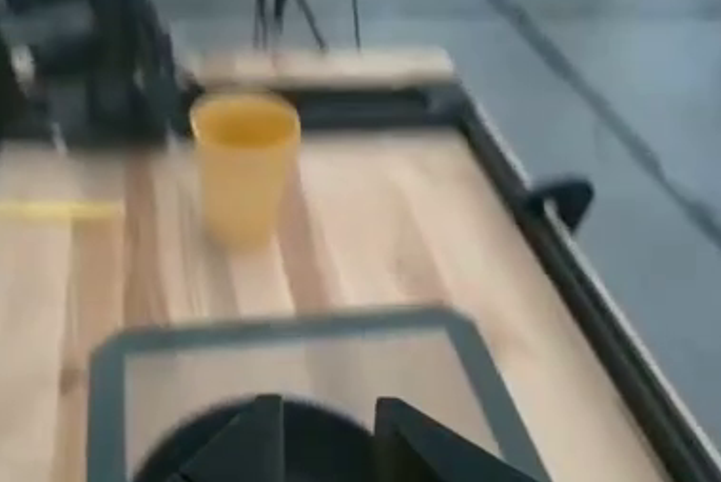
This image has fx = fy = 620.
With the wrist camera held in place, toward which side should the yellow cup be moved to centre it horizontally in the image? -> right
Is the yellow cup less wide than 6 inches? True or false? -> true
